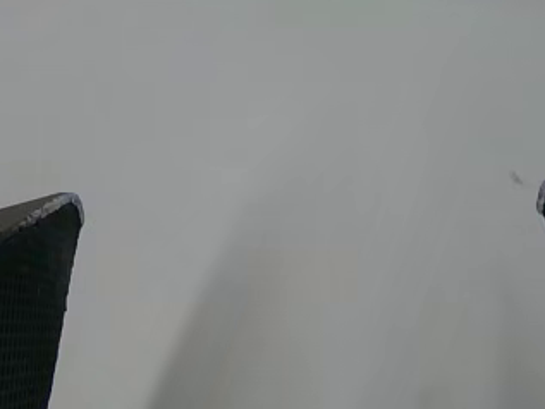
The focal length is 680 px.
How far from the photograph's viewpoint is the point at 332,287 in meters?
0.176

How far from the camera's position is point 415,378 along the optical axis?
15.8cm

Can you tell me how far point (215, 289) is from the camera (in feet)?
0.571

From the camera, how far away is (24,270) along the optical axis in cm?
8.0

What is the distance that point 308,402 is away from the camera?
0.154m

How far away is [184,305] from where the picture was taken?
170 mm

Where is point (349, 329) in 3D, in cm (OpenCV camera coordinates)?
(1.9, 3.0, 16.8)

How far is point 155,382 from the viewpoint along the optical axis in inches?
6.11

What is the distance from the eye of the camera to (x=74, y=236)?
0.333 ft

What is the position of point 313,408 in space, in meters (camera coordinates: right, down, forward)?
(0.009, 0.045, 0.154)

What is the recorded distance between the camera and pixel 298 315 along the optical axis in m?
0.170
